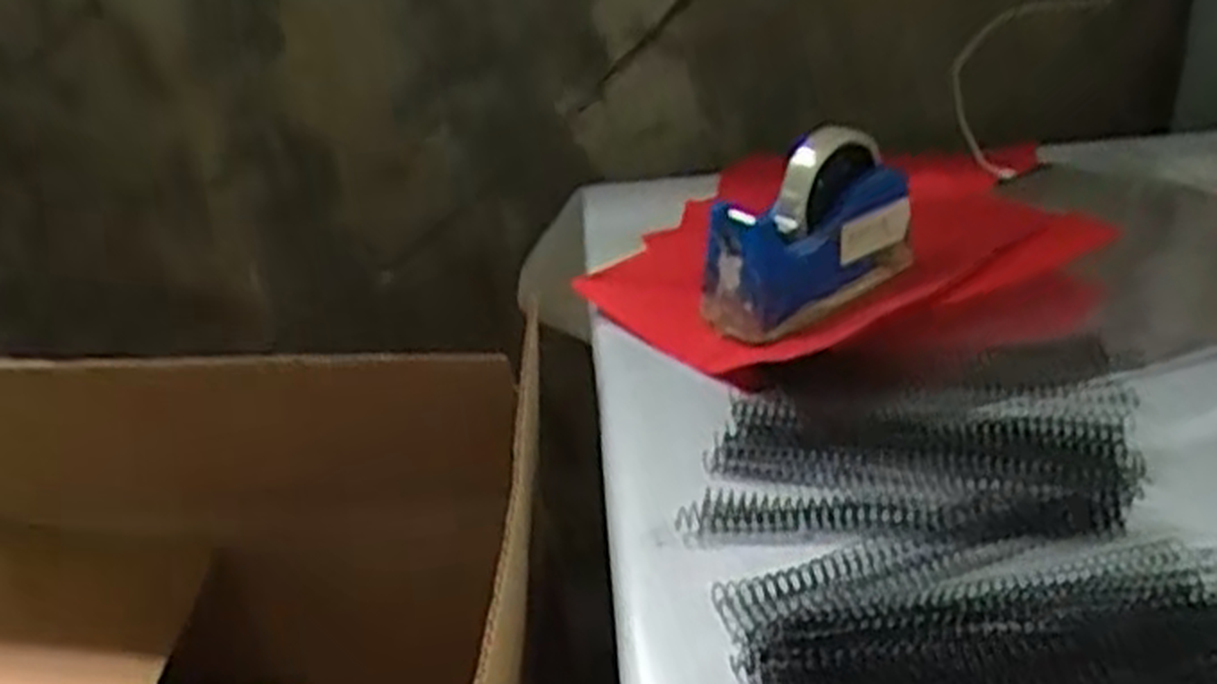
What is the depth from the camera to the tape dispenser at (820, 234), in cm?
74.0
